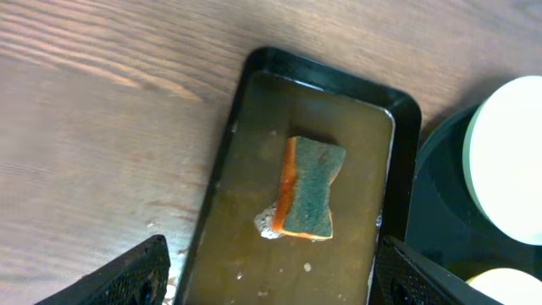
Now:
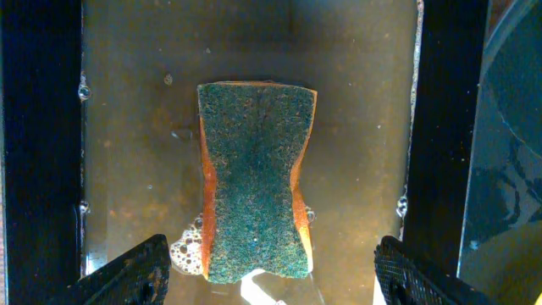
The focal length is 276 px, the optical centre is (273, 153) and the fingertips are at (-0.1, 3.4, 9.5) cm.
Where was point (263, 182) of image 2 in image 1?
[317, 185]
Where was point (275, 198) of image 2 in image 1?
[321, 194]
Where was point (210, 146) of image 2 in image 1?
[297, 163]
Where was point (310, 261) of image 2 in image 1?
[332, 231]
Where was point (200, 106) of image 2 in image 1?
[294, 144]
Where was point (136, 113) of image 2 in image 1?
[253, 145]
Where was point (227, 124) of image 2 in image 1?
[306, 155]
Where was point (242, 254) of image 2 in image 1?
[301, 218]
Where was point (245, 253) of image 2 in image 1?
[303, 218]
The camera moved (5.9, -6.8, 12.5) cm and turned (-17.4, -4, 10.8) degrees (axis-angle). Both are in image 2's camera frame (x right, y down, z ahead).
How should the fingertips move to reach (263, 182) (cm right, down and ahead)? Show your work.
Match in image 1: (317, 185)
Lens distortion: small
Corrected for the turn = (317, 185) rotated by (17.4, 4, -10.8) degrees = (335, 90)
Parallax in y = 90 - 182 = -92 px
Pixels from centre = 90 - 153 = -63 px
Depth = (focal length × move down - pixels from centre × move ahead) / parallax = (276 × (-6.8) - (-63) × 12.5) / (-92) = (-1876.8 - (-787.5)) / (-92) = -1089.3 / (-92) = 11.8 cm
Right of the camera = (x - centre x) × depth / focal length = (263 - 273) × 11.8 / 276 = -0.4 cm
Down from the camera = (y - centre y) × depth / focal length = (182 - 153) × 11.8 / 276 = 1.2 cm
From the fingertips = (right, down, depth) - fingertips = (-0.4, 1.2, 11.8) - (-0.1, 3.4, 9.5) = (-0.3, -2.2, 2.3) cm
Is that point where the fingertips would close? no
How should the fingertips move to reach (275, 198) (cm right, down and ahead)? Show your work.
Match in image 1: (321, 194)
Lens distortion: small
Corrected for the turn = (321, 194) rotated by (17.4, 4, -10.8) degrees = (341, 98)
Parallax in y = 98 - 198 = -100 px
Pixels from centre = 98 - 153 = -55 px
Depth = (focal length × move down - pixels from centre × move ahead) / parallax = (276 × (-6.8) - (-55) × 12.5) / (-100) = (-1876.8 - (-687.5)) / (-100) = -1189.3 / (-100) = 11.9 cm
Right of the camera = (x - centre x) × depth / focal length = (275 - 273) × 11.9 / 276 = 0.1 cm
Down from the camera = (y - centre y) × depth / focal length = (198 - 153) × 11.9 / 276 = 1.9 cm
From the fingertips = (right, down, depth) - fingertips = (0.1, 1.9, 11.9) - (-0.1, 3.4, 9.5) = (0.2, -1.5, 2.4) cm
Is that point where the fingertips would close? no
